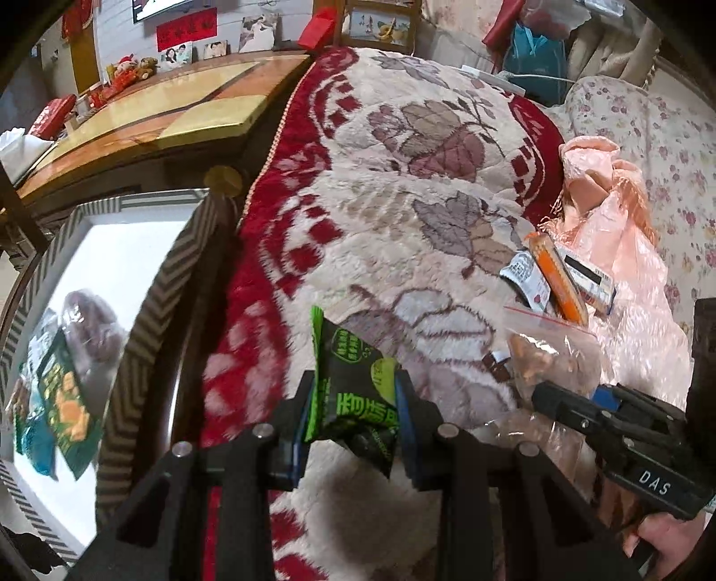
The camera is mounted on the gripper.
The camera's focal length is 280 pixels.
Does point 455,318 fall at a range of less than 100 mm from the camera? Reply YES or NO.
NO
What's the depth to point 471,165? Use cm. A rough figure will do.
Estimated at 34 cm.
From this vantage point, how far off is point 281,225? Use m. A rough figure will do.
Close to 0.25 m.
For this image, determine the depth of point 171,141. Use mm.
It's roughly 322 mm from the lens.
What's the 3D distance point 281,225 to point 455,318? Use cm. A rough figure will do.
Straight line: 18 cm.
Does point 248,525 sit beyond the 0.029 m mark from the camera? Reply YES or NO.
YES
